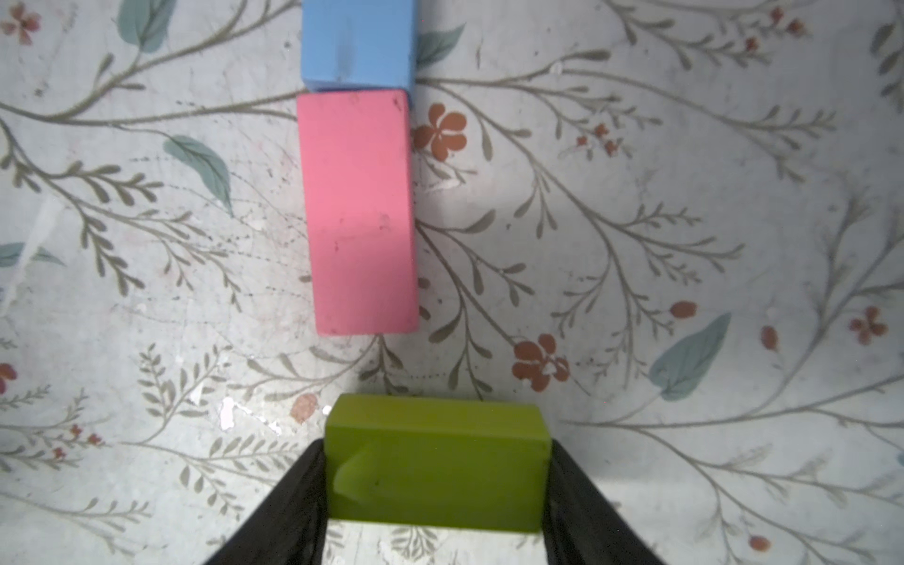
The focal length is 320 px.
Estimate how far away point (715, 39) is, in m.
0.10
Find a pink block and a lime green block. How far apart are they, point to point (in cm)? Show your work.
Pink block: pixel (360, 209), depth: about 8.5 cm
Lime green block: pixel (434, 464), depth: about 8.4 cm
Difference in the image plane: about 6.6 cm
Depth difference = 8.5 - 8.4 = 0.1 cm
Total distance = sqrt(difference in the image plane^2 + depth difference^2) = sqrt(6.6^2 + 0.1^2) = 6.6 cm
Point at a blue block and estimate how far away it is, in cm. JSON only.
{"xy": [356, 44], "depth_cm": 8.1}
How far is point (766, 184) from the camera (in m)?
0.10
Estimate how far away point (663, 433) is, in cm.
10.9
